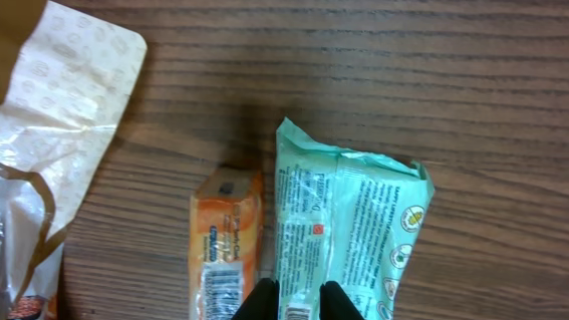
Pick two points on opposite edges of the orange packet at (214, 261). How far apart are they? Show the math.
Real size: about 2.7 cm
Edge pixels: (189, 261), (257, 263)
Size in the image = sqrt((257 - 189)^2 + (263 - 261)^2) = 68 px
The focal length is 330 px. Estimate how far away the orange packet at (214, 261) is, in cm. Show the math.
Distance from the camera = focal length * real size / size in the image = 330 * 2.7 / 68 = 13.1 cm
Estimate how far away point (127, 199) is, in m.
0.175
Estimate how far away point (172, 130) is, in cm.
16.8
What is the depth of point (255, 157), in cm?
17.2
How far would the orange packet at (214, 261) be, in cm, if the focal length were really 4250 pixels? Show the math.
Distance from the camera = focal length * real size / size in the image = 4250 * 2.7 / 68 = 168.8 cm
